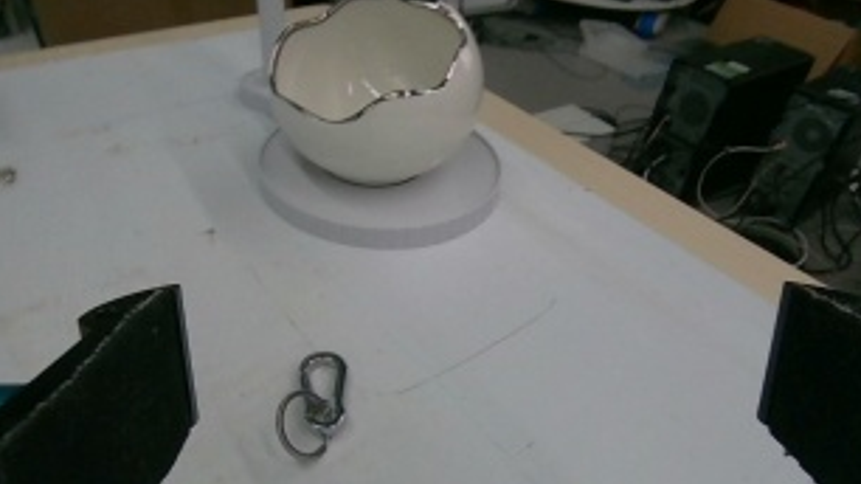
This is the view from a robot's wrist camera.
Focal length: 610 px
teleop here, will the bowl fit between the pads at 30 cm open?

yes

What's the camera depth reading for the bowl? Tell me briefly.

The depth is 42.6 cm.

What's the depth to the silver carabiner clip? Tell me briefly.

Somewhere near 30.4 cm.

